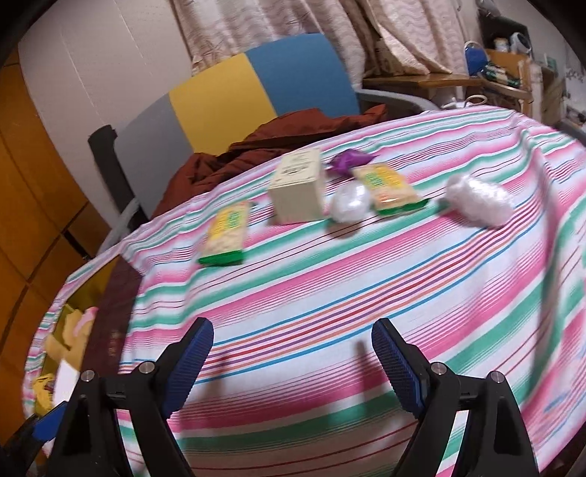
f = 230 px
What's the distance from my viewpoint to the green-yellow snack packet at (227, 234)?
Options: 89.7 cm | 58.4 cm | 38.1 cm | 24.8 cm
24.8 cm
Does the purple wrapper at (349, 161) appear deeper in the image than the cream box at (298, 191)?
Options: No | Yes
Yes
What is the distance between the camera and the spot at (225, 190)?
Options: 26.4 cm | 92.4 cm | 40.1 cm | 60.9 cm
40.1 cm
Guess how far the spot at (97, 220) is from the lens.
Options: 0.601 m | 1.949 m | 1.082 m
1.082 m
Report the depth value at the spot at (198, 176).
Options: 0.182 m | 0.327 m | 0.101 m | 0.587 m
0.587 m
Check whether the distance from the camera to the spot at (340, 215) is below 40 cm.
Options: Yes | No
Yes
